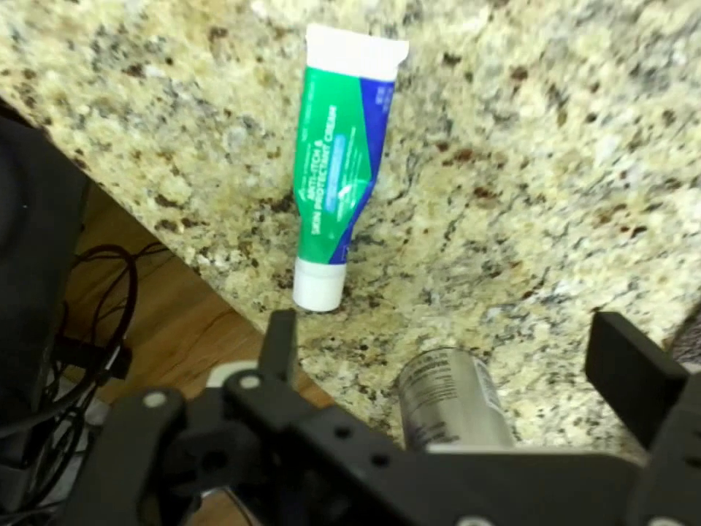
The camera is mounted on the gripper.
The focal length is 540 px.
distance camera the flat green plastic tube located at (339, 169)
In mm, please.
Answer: It's roughly 215 millimetres from the lens.
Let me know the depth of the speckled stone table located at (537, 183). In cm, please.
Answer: 23.8 centimetres, roughly.
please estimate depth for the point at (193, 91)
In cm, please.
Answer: Around 21.4 centimetres.
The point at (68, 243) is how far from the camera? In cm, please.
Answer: The camera is 38.7 centimetres from the point at (68, 243).
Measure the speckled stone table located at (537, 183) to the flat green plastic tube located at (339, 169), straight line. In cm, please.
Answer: Close to 9.0 centimetres.
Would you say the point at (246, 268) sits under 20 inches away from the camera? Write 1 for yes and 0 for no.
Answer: 1
